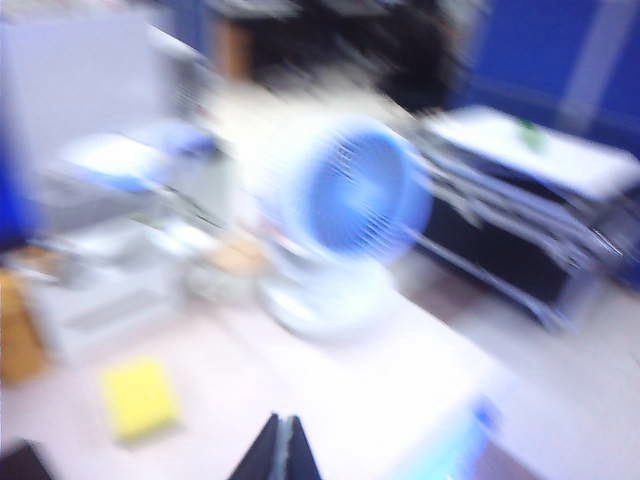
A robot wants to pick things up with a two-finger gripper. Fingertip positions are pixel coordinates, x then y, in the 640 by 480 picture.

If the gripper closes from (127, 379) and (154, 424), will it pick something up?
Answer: No

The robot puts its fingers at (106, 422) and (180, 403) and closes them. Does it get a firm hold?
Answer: Yes

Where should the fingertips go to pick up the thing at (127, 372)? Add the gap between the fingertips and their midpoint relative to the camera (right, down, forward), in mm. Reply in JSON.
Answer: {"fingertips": [[103, 420], [178, 391]], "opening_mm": 90, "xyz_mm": [-234, 206, 573]}

